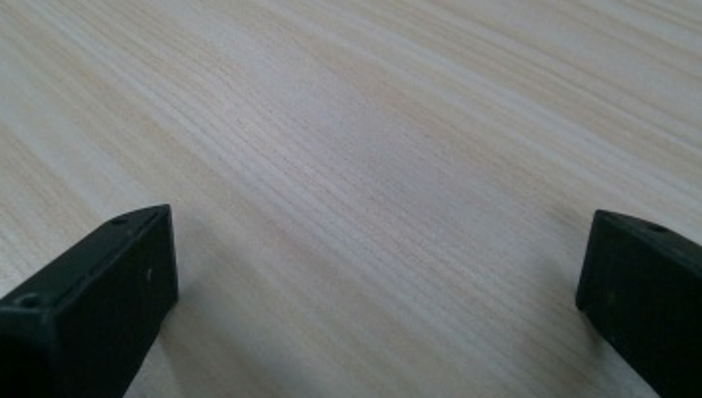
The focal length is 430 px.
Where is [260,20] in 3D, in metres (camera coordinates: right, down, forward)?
(-0.030, -0.058, 0.137)

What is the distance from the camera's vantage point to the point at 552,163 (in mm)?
117

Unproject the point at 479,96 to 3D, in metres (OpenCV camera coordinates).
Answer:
(0.037, -0.030, 0.126)

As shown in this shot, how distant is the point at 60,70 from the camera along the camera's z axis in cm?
12.5

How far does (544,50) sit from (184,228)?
0.389 feet

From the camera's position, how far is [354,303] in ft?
0.322

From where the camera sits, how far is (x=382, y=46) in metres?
0.133

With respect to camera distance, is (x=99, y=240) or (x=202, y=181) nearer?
(x=99, y=240)

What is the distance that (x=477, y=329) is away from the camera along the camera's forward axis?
0.097 meters

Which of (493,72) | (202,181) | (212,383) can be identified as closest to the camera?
(212,383)

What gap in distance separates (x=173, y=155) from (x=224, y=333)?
5.0 centimetres

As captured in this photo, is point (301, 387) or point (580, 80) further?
point (580, 80)

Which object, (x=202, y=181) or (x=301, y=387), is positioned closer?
(x=301, y=387)

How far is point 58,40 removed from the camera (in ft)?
0.428

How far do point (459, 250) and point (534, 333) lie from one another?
0.94 inches

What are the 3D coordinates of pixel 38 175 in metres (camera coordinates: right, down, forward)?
(-0.082, -0.006, 0.109)

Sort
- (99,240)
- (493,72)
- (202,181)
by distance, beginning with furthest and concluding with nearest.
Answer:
(493,72) → (202,181) → (99,240)

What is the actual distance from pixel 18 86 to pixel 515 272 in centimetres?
14.8

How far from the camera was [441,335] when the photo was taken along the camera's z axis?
96 millimetres

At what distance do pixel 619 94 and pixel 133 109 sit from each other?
0.142 metres

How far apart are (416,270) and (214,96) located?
75mm

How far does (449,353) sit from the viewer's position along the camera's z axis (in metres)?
0.094

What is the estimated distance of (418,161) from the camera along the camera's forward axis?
0.378ft
